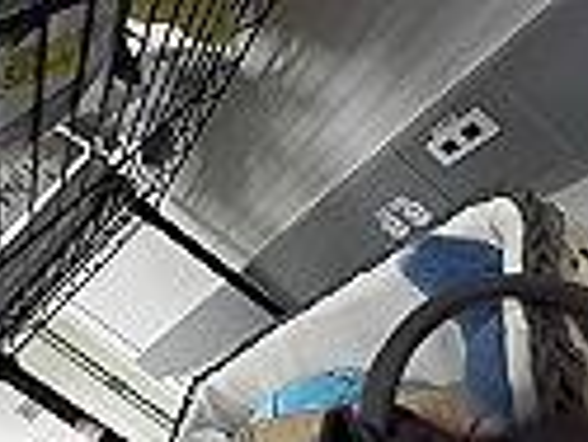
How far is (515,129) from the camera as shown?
1.248 feet

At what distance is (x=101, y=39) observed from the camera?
23.1 cm

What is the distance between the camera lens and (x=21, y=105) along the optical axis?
0.707 feet

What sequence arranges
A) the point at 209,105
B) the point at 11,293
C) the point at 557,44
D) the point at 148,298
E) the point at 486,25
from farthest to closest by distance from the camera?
the point at 148,298
the point at 209,105
the point at 11,293
the point at 486,25
the point at 557,44

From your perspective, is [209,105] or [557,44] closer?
[557,44]

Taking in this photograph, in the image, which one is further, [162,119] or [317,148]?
[317,148]

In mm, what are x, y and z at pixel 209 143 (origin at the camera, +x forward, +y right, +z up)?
(649, -134, 122)

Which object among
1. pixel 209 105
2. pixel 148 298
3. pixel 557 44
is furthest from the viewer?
pixel 148 298

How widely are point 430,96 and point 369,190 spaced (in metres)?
0.13

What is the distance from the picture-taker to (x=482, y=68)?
0.36 meters

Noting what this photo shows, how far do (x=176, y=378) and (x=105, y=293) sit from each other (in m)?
0.44

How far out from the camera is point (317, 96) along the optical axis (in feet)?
1.66

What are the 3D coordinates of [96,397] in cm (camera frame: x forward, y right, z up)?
(239.9, -116.2, -103.8)

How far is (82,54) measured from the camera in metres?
0.22

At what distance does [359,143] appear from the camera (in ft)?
1.72

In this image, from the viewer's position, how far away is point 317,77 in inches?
19.30

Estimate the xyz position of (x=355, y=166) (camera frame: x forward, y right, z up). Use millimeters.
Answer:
(550, 82, 72)

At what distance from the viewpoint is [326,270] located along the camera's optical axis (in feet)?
2.17

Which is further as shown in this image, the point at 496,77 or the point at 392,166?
the point at 392,166

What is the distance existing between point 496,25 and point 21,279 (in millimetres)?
526

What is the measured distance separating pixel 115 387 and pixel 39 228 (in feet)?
8.10

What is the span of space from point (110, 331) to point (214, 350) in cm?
56.7

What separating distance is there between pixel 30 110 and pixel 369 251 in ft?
1.47
